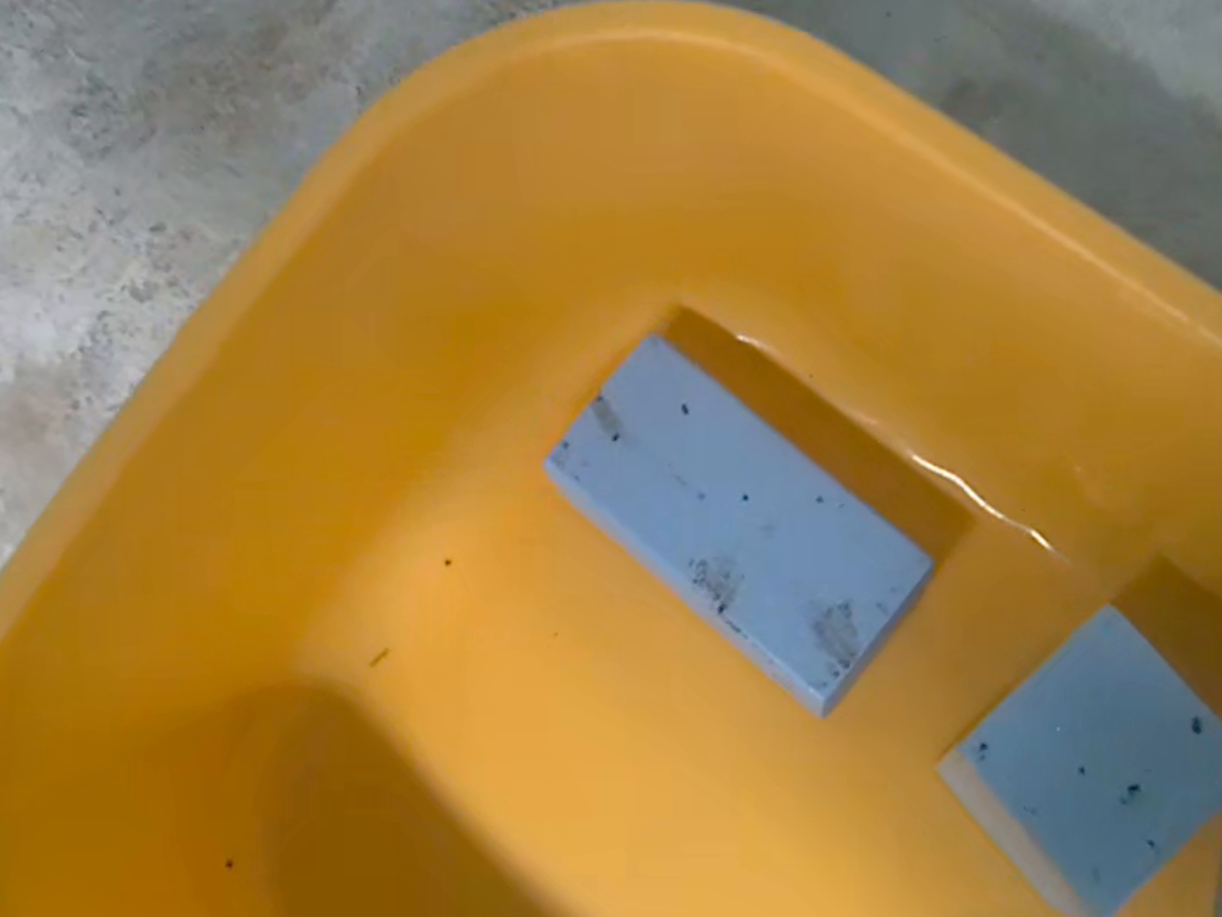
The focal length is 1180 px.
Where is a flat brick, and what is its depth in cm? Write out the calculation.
Pixel: (740, 540)
Edge pixels: (590, 403), (881, 642)
Span in the image = sqrt((881 - 590)^2 + (642 - 403)^2) = 377 px
Actual span ≈ 5.8 cm
Distance from the camera = focal length * actual span / span in the image = 1180 * 5.8 / 377 = 18.2 cm
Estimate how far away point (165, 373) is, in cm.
16.5
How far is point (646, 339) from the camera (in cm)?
19.0
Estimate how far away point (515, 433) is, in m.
0.20
